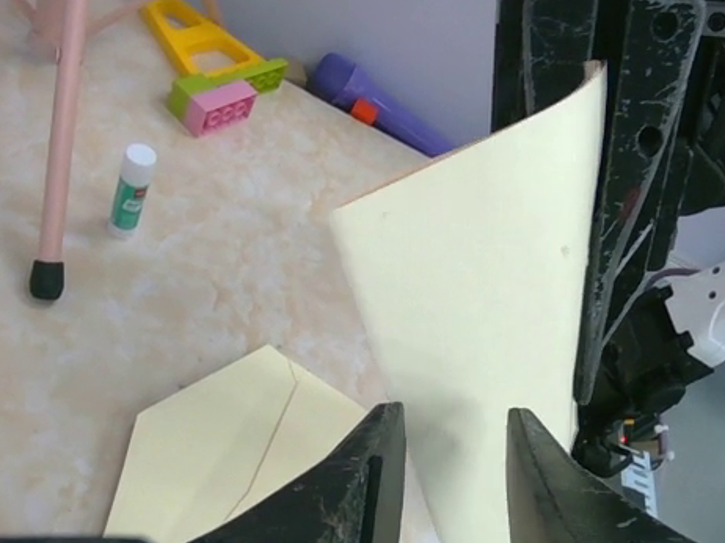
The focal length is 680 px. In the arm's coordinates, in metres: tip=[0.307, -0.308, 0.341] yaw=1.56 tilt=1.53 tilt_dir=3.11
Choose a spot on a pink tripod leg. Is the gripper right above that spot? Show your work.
Pink tripod leg: pixel (49, 267)
Spot straight below the gripper: (434, 441)
Offset right in the picture ≈ -0.145 m
Offset up in the picture ≈ 0.227 m
Picture right, in the arm's axes = (cos(yaw), sin(yaw)) = (cos(1.56), sin(1.56)) = (0.011, 1.000)
Picture up, in the arm's axes = (-sin(yaw), cos(yaw)) = (-1.000, 0.011)
Move = offset right × picture right + offset up × picture up = -0.145 × (0.011, 1.000) + 0.227 × (-1.000, 0.011) = (-0.229, -0.143) m
Target = tip + move = (0.307, -0.308) + (-0.229, -0.143) = (0.078, -0.451) m
Length of the move = √((-0.229)² + (-0.143)²) = 0.270 m
Lined up (within 0.02 m)? 0.270 ≥ 0.02, so no
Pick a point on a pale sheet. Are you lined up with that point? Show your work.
Pale sheet: pixel (251, 424)
Spot straight below the gripper: (434, 441)
Offset right in the picture ≈ 0.007 m, ignoring height (the point only appears left of the landing spot because of the viewpoint)
Offset up in the picture ≈ 0.170 m
Picture right, in the arm's axes = (cos(yaw), sin(yaw)) = (cos(1.56), sin(1.56)) = (0.011, 1.000)
Picture up, in the arm's axes = (-sin(yaw), cos(yaw)) = (-1.000, 0.011)
Move = offset right × picture right + offset up × picture up = 0.007 × (0.011, 1.000) + 0.170 × (-1.000, 0.011) = (-0.170, 0.009) m
Target = tip + move = (0.307, -0.308) + (-0.170, 0.009) = (0.137, -0.299) m
Length of the move = √((-0.170)² + 0.009²) = 0.170 m
Lined up (within 0.02 m)? 0.170 ≥ 0.02, so no
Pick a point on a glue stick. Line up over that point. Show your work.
Glue stick: pixel (142, 157)
Spot straight below the gripper: (434, 441)
Offset right in the picture ≈ -0.113 m
Offset up in the picture ≈ 0.295 m
Picture right, in the arm's axes = (cos(yaw), sin(yaw)) = (cos(1.56), sin(1.56)) = (0.011, 1.000)
Picture up, in the arm's axes = (-sin(yaw), cos(yaw)) = (-1.000, 0.011)
Move = offset right × picture right + offset up × picture up = -0.113 × (0.011, 1.000) + 0.295 × (-1.000, 0.011) = (-0.296, -0.110) m
Target = tip + move = (0.307, -0.308) + (-0.296, -0.110) = (0.011, -0.418) m
Length of the move = √((-0.296)² + (-0.110)²) = 0.316 m
Lined up before the move (within 0.02 m)? 0.316 ≥ 0.02, so no
